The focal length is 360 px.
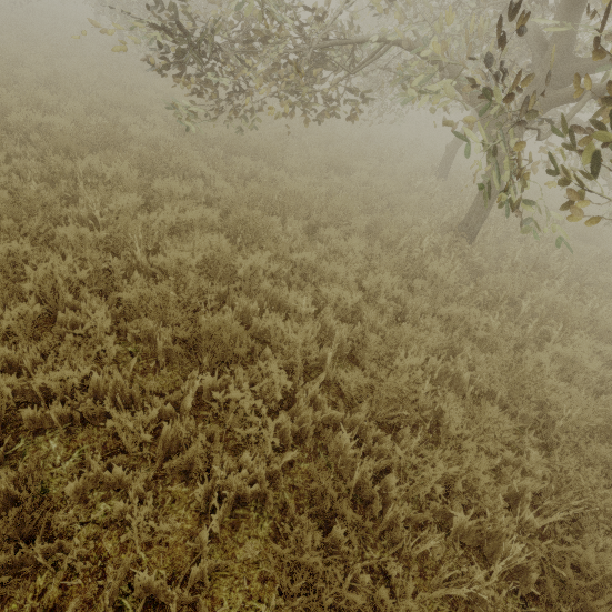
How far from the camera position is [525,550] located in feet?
9.77

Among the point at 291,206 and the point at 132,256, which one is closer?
the point at 132,256

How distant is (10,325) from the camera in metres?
3.36

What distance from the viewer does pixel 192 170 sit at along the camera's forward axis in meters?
7.40

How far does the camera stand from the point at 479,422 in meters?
3.72

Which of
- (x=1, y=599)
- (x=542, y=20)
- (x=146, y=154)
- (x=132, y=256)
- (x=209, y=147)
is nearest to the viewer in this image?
(x=1, y=599)

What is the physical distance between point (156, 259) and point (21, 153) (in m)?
4.49

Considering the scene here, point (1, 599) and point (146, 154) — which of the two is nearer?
point (1, 599)

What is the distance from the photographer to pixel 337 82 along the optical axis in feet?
21.8

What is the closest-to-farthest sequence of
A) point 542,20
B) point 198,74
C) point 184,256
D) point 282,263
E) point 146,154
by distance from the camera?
point 542,20, point 184,256, point 282,263, point 198,74, point 146,154

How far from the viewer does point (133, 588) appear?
7.56ft

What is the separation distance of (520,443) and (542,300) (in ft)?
10.2

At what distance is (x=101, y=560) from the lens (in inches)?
92.9

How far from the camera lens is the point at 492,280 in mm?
6467

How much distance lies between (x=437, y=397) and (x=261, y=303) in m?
2.33

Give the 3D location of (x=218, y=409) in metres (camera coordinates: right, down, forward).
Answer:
(-0.86, 1.00, 3.47)

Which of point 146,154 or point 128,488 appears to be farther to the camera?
point 146,154

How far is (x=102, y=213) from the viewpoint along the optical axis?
4923 millimetres

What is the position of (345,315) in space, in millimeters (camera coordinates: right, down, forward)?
(540, 125, 4961)

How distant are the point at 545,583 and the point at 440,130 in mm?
25730

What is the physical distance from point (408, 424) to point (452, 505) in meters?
0.77

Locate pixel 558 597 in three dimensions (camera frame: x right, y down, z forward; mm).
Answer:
(1997, 2307, 3036)

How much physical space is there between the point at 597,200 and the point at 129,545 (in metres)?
19.7
